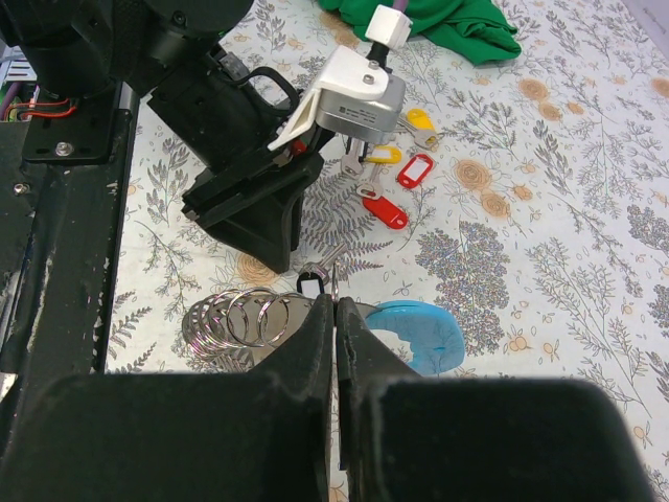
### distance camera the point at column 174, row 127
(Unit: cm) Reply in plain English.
It's roughly 24cm from the lens.

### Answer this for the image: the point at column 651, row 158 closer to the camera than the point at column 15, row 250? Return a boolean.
false

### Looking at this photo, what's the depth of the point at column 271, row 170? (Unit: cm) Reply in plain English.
24cm from the camera.

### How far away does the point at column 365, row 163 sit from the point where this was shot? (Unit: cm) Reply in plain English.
That's 41cm.

